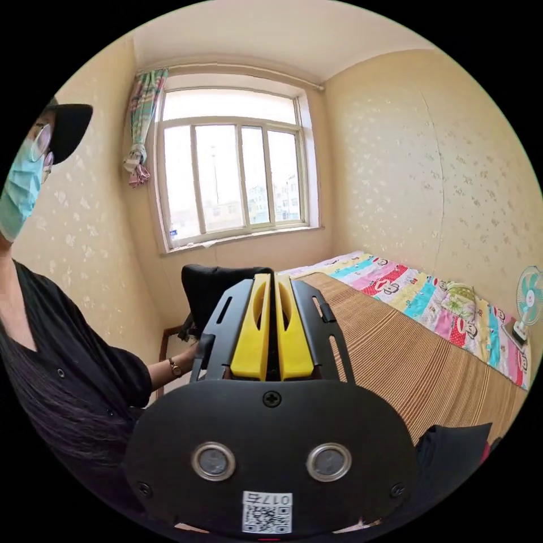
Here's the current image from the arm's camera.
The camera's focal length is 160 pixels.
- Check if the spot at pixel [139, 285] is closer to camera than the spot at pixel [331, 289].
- no
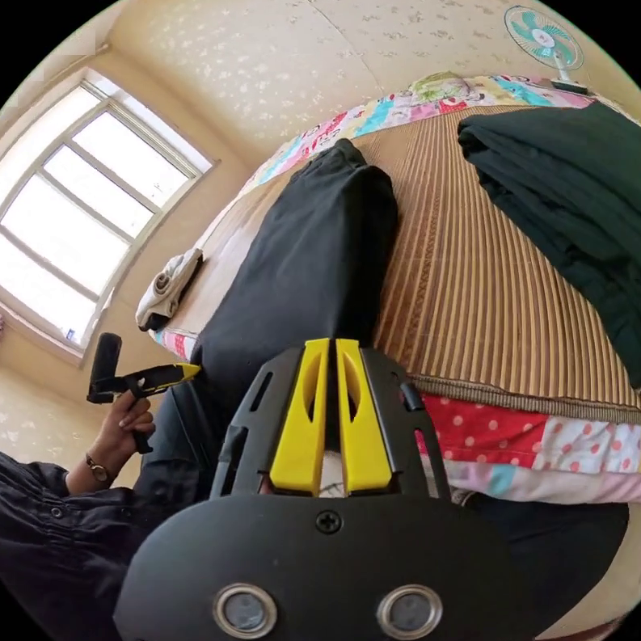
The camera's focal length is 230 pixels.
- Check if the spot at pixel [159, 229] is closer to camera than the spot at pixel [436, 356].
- no
